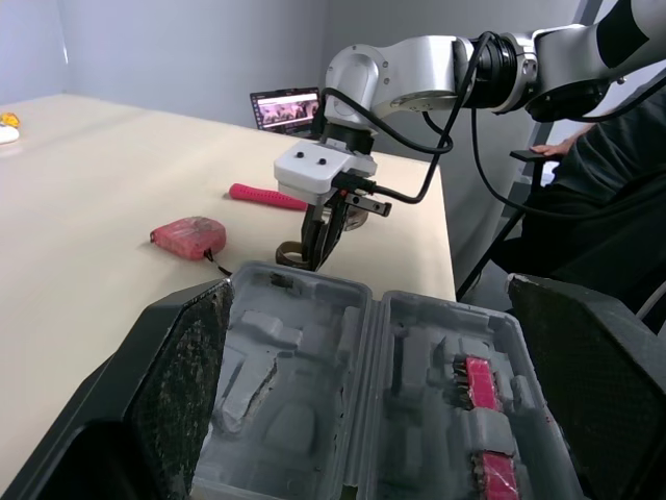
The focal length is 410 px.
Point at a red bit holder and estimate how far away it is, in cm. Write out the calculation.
Location: (472, 374)
Opposite edges: (458, 390), (494, 381)
Apparent size = sqrt((494 - 458)**2 + (390 - 381)**2) = 37 px
True size ~ 2.4 cm
Distance from the camera = focal length * true size / apparent size = 410 * 2.4 / 37 = 26.6 cm
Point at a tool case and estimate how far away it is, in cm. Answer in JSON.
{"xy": [340, 393], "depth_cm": 25.6}
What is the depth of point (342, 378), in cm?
26.5
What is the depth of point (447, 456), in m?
0.23
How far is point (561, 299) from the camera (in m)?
0.08
